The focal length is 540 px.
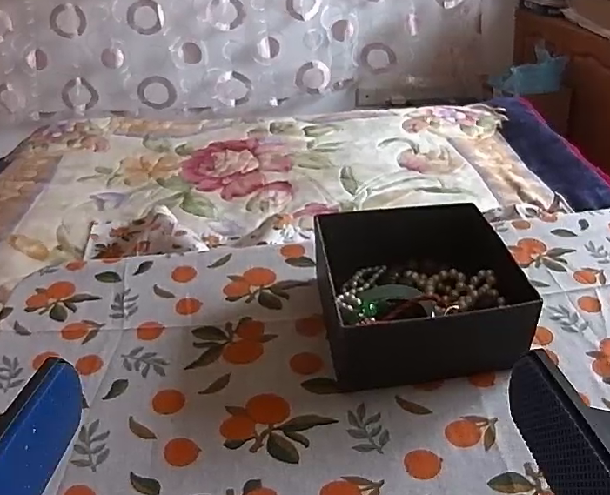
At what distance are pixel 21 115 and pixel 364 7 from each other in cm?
154.0

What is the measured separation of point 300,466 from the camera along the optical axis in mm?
282

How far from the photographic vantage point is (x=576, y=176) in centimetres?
114.7

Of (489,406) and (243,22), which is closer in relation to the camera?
(489,406)

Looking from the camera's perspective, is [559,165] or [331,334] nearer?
[331,334]

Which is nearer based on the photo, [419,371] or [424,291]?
[419,371]

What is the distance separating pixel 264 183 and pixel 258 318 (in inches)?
32.09

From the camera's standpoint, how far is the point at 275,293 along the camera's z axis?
16.30 inches

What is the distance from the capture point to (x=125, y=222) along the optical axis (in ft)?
3.388

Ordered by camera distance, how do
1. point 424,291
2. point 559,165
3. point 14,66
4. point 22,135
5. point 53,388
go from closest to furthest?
point 53,388
point 424,291
point 559,165
point 14,66
point 22,135

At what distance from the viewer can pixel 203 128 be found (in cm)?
146.0

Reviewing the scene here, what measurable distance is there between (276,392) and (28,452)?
252 millimetres

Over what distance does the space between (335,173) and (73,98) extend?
1.422 metres

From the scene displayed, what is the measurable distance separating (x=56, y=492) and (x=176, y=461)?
0.074 metres

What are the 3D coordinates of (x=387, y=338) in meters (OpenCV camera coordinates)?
(0.047, 0.053, 0.302)

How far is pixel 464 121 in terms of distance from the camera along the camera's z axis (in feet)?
4.794

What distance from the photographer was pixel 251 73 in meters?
2.129

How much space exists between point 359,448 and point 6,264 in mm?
738

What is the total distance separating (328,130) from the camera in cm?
140.5

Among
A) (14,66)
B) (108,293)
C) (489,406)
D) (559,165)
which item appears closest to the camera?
(489,406)

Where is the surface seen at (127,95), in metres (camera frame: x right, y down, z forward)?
(-0.743, -0.629, 2.087)

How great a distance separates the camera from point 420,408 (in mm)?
312

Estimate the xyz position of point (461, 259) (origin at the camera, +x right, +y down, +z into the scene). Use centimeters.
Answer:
(12.4, 1.1, 41.1)
